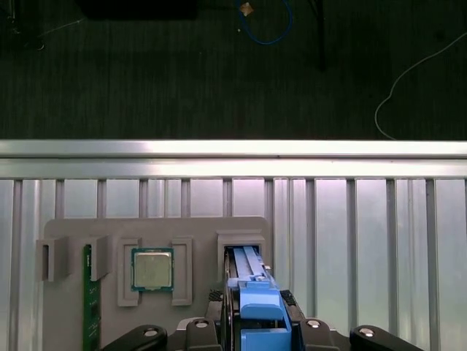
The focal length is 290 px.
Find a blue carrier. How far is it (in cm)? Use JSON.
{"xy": [260, 303], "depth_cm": 12.5}
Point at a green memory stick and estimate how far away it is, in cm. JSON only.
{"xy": [88, 307], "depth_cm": 23.9}
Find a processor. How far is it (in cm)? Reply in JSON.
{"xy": [152, 269], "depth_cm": 24.8}
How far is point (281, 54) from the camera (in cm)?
111.5
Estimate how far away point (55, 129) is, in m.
1.073
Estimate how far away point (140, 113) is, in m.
1.085
